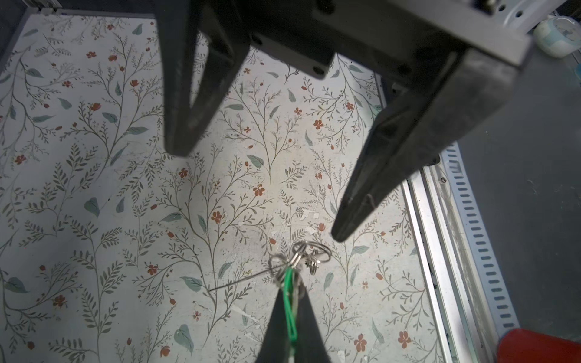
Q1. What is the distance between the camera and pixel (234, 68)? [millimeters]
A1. 118 mm.

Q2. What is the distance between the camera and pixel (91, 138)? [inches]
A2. 13.4 in.

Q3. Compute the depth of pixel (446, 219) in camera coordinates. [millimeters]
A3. 347 mm.

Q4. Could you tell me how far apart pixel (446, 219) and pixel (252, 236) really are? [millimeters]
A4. 326 mm.

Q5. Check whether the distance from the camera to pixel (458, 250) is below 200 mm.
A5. No.

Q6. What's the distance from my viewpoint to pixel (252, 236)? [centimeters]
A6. 31.3 cm.

